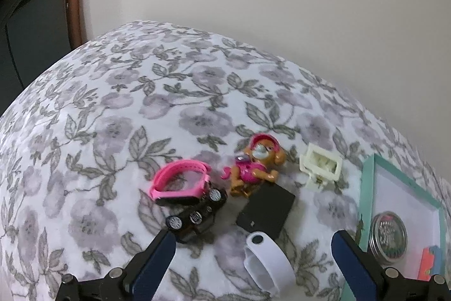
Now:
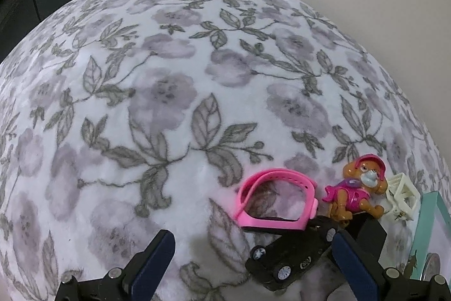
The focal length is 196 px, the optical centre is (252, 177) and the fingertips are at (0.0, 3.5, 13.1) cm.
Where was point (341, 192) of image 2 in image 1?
[233, 168]
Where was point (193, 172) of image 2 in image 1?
[130, 174]
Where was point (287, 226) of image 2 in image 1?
[182, 194]
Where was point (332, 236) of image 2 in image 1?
[218, 196]
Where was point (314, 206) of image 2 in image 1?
[206, 180]
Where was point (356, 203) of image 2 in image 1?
[249, 174]
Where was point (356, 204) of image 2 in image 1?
[249, 175]
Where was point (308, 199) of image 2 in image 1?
[202, 176]
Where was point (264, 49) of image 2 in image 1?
[181, 87]
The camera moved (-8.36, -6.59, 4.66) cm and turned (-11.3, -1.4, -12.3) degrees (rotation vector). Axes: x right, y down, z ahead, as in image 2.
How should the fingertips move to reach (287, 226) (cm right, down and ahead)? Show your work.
Match in image 1: (182, 194)
Lens distortion: small
Without the rotation = (182, 194) rotated by (11.3, 1.4, 12.3) degrees = (189, 141)
Parallax in x = 189 - 287 = -98 px
Pixels from centre = 189 - 252 = -63 px
Depth = (focal length * move right - pixels from centre * move ahead) / parallax = (196 * (-8.36) - (-63) * 4.66) / (-98) = (-1638.56 - (-293.58)) / (-98) = -1344.98 / (-98) = 13.7 cm
Right of the camera ~ 2.6 cm
Down from the camera ~ 3.6 cm
Offset = (right, down, depth) - fingertips = (2.6, 3.6, 13.7) - (0.0, 3.5, 13.1) = (2.6, 0.1, 0.6) cm
Between the fingers? maybe
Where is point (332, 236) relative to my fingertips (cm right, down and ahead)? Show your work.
Match in image 1: (218, 196)
Lens distortion: too large to triangulate
Estimated depth ~ 12.6 cm
Right of the camera ~ 5.7 cm
Down from the camera ~ 4.2 cm
Offset = (right, down, depth) - fingertips = (5.7, 4.2, 12.6) - (0.0, 3.5, 13.1) = (5.7, 0.7, -0.5) cm
Between the fingers? no
